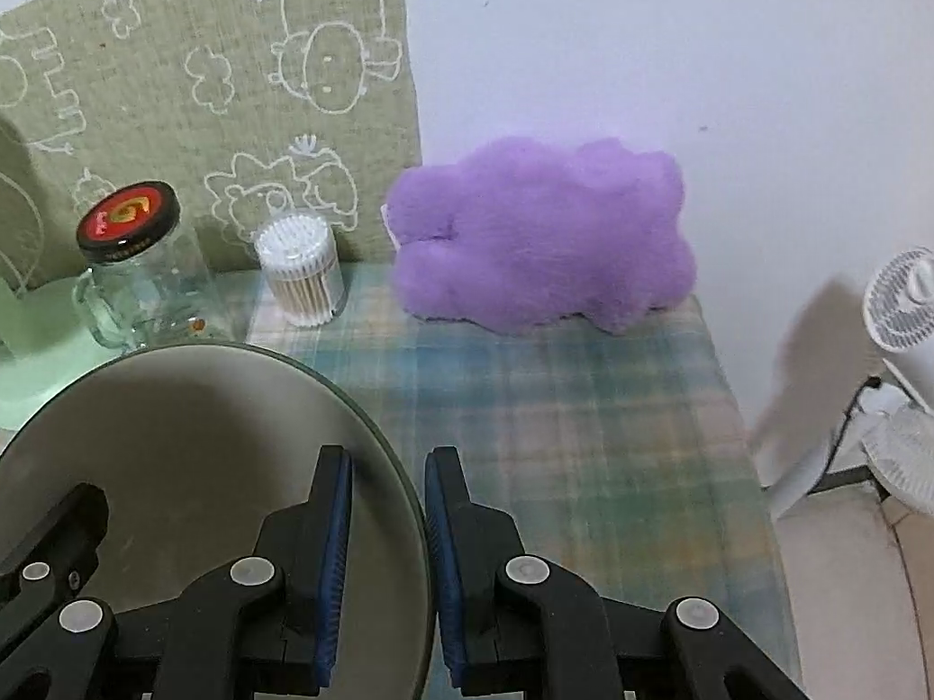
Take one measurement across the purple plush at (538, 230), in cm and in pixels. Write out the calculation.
Physical span ~ 12.8 cm
Endpoints: (538, 141), (540, 325)
Span in the image = sqrt((540 - 538)**2 + (325 - 141)**2) = 184 px
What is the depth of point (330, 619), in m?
0.073
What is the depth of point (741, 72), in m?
0.321
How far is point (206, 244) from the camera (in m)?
0.472
